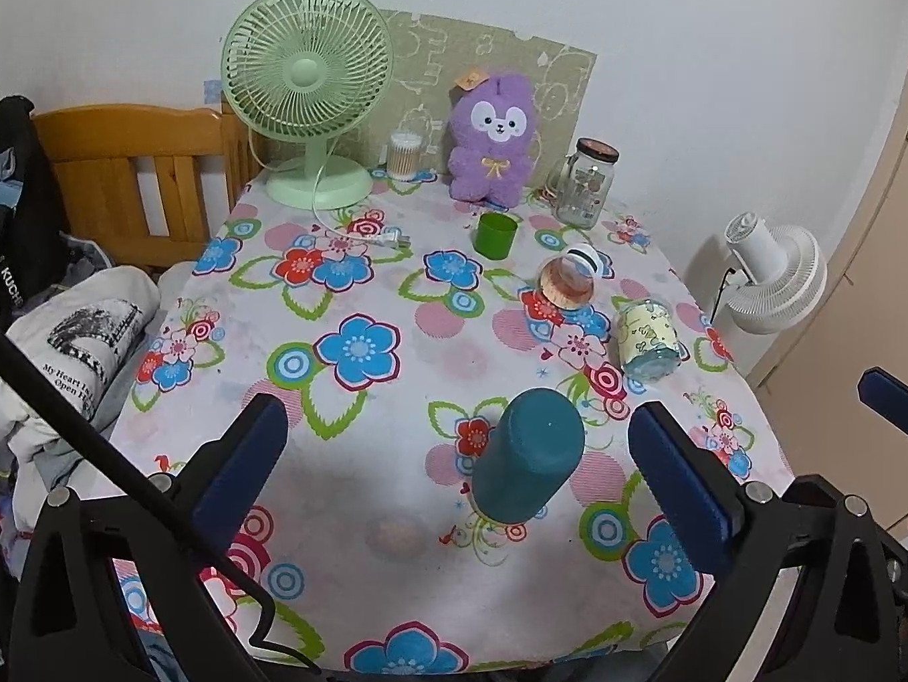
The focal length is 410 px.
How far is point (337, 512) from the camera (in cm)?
26.4
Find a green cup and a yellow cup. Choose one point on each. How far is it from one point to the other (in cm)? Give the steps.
Green cup: pixel (495, 233), depth ≈ 53.5 cm
Yellow cup: pixel (647, 339), depth ≈ 39.6 cm
Gap in the image plane ≈ 19.3 cm
Depth gap = 53.5 − 39.6 = 13.9 cm
Distance = √(gap in the image plane² + depth gap²) = √(19.3² + 13.9²) = 23.8 cm
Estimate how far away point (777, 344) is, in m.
1.15
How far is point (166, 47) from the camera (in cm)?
51.5
